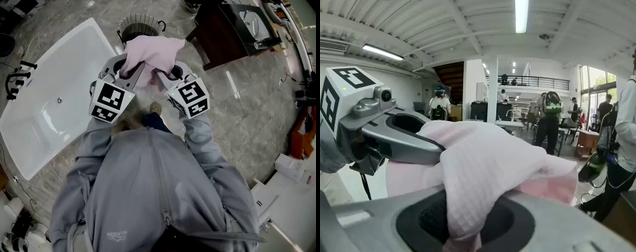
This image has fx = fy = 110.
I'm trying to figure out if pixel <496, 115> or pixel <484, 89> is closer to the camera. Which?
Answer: pixel <496, 115>
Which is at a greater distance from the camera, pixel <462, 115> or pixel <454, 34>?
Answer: pixel <462, 115>
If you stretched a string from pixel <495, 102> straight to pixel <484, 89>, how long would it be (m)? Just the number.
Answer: 1.75
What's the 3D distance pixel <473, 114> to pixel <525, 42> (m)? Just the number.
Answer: 2.49
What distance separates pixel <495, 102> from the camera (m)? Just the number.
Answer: 2.85
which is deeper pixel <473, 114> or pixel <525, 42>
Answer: pixel <473, 114>
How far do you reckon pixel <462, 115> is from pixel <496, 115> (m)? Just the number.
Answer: 1.08
